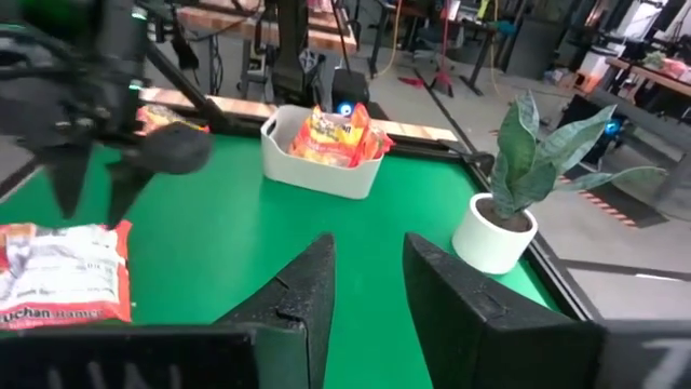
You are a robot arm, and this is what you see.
How should I move, left or right, to get my gripper in line with the potted plant seen at <516, 177>?
a: right b: left
a
If I'm looking through this camera, how far away is the potted plant seen at <516, 177>?
a: 722 mm b: 425 mm
b
